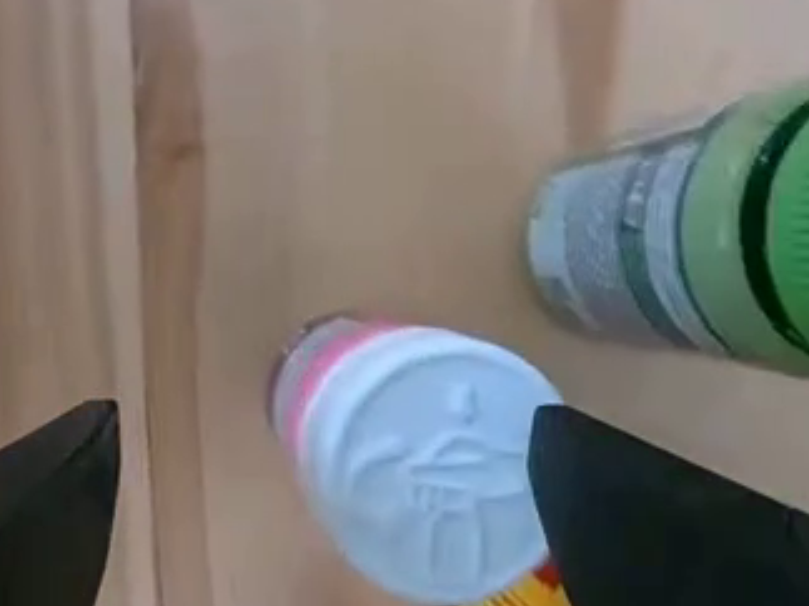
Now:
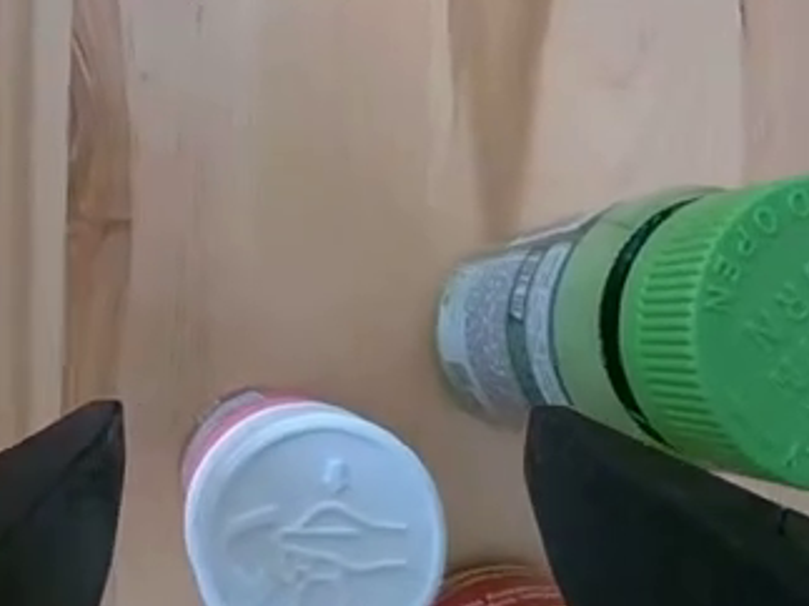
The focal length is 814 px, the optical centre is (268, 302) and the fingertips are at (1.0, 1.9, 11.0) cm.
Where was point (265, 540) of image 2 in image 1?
[393, 473]
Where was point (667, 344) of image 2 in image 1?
out of view
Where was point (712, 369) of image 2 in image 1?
out of view
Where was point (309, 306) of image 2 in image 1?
[392, 225]
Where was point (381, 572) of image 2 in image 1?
[514, 499]
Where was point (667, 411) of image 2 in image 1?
out of view
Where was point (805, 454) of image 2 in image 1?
out of view
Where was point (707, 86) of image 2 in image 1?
out of view
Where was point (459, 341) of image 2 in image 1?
[557, 254]
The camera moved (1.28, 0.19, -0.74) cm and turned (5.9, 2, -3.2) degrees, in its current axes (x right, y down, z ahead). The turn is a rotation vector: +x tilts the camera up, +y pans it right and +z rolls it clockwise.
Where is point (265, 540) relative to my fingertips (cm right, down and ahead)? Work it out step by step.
In image 1: (393, 473)
Lens distortion: small
Corrected for the turn = (393, 473) rotated by (-5.9, -2, 3.2) degrees = (355, 568)
Disparity in x = 355 - 265 = 90 px
Pixels from centre = 355 - 268 = 87 px
Depth = (focal length × move right - pixels from centre × move ahead) / disparity = (814 × 1.28 - 87 × (-0.74)) / 90 = (1041.92 - (-64.38)) / 90 = 1106.3 / 90 = 12.3 cm
Right of the camera = (x - centre x) × depth / focal length = (265 - 268) × 12.3 / 814 = 0.0 cm
Down from the camera = (y - centre y) × depth / focal length = (540 - 302) × 12.3 / 814 = 3.6 cm
From the fingertips = (right, down, depth) - fingertips = (0.0, 3.6, 12.3) - (1.0, 1.9, 11.0) = (-1.0, 1.7, 1.3) cm
If I closed now, would that point be between the fingertips? no
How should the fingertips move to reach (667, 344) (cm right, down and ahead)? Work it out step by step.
In image 1: out of view, so can't triangulate
Depth ≈ 11.3 cm
Right of the camera = (x - centre x) × depth / focal length = (667 - 268) × 11.3 / 814 = 5.5 cm
Down from the camera = (y - centre y) × depth / focal length = (344 - 302) × 11.3 / 814 = 0.6 cm
From the fingertips = (right, down, depth) - fingertips = (5.5, 0.6, 11.3) - (1.0, 1.9, 11.0) = (4.5, -1.3, 0.3) cm
If I closed now, would that point be between the fingertips? maybe
